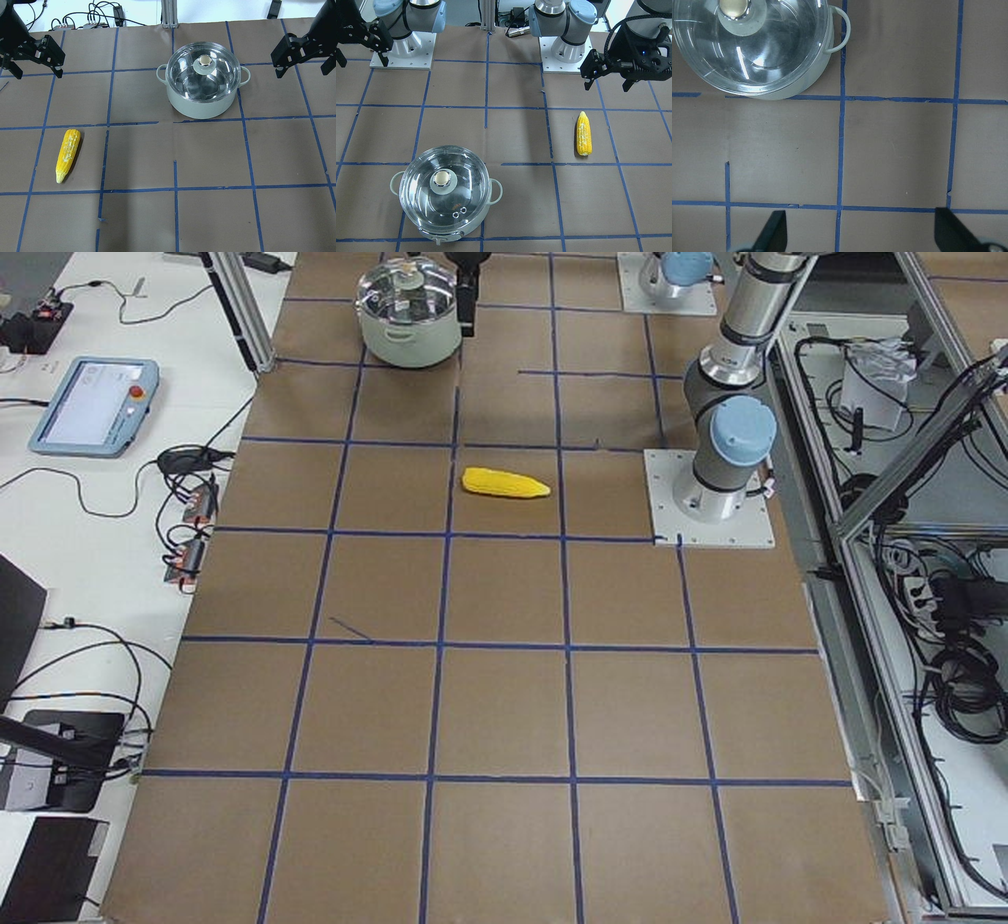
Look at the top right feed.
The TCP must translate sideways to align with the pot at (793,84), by 9.0 centimetres left.
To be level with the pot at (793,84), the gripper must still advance 24.8 centimetres.
